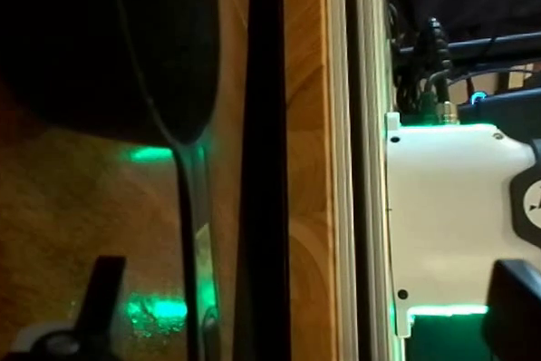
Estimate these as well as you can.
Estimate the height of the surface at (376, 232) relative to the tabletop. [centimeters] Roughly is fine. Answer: 7 centimeters
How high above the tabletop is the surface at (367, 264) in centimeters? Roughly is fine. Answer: 6 centimeters
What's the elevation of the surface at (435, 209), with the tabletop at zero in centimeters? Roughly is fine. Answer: 11 centimeters
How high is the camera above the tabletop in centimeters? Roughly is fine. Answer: 9 centimeters
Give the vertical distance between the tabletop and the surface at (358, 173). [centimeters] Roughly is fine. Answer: 6 centimeters
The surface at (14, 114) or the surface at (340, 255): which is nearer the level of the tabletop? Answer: the surface at (14, 114)
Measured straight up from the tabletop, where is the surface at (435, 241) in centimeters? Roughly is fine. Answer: 11 centimeters
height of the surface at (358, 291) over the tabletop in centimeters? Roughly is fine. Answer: 5 centimeters
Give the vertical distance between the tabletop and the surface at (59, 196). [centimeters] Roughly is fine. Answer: 0 centimeters
